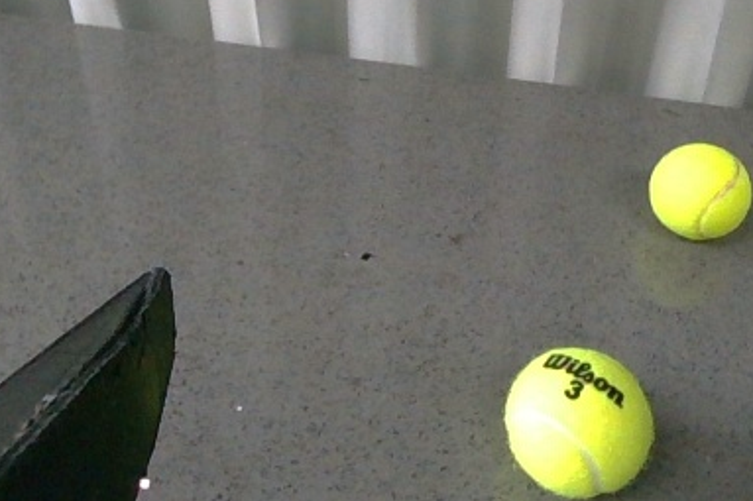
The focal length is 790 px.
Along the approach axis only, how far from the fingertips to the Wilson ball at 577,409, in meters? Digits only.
0.169
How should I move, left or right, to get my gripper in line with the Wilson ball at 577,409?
right
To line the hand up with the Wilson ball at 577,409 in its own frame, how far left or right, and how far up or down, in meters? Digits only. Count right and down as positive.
0.065, 0.216
